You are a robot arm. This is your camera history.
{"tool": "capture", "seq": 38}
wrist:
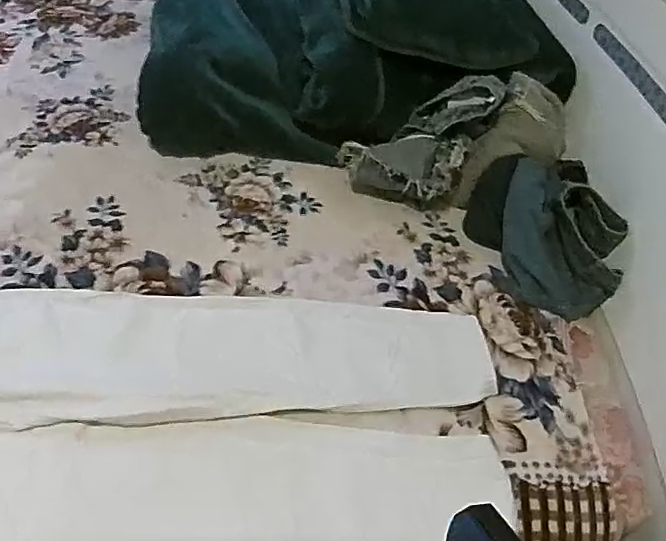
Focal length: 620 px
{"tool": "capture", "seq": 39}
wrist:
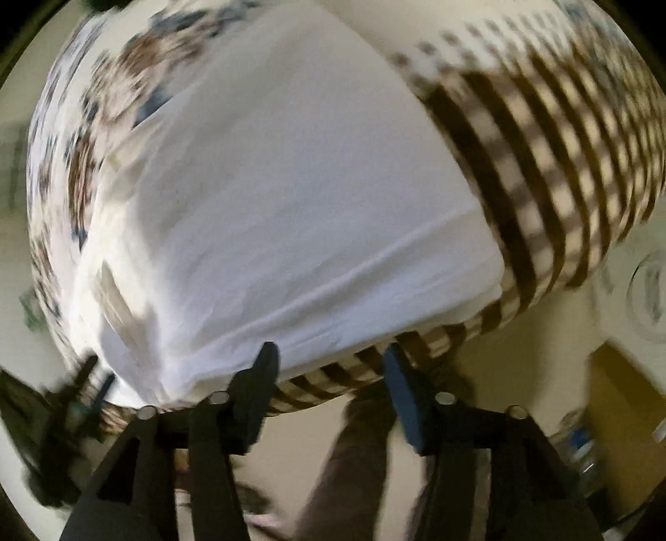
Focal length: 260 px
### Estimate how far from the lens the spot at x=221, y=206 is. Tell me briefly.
About 17.5 centimeters.

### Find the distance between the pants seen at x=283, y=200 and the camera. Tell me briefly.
It's about 16.4 centimeters away.

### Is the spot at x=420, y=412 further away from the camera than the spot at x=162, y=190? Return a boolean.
False

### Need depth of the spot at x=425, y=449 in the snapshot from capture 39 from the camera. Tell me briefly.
It's roughly 6.1 centimeters from the lens.

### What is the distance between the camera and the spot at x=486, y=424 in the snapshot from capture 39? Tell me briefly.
It's about 6.1 centimeters away.

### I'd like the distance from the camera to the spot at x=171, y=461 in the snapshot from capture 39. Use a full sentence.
The camera is 5.3 centimeters from the spot at x=171, y=461 in the snapshot from capture 39.

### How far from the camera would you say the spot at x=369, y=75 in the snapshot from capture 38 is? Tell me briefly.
Depth: 88.1 centimeters.

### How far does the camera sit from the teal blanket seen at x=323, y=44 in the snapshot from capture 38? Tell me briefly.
Maybe 87.8 centimeters.

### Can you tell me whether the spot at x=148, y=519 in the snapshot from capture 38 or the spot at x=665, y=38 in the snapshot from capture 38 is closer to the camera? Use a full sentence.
The spot at x=148, y=519 in the snapshot from capture 38 is closer to the camera.

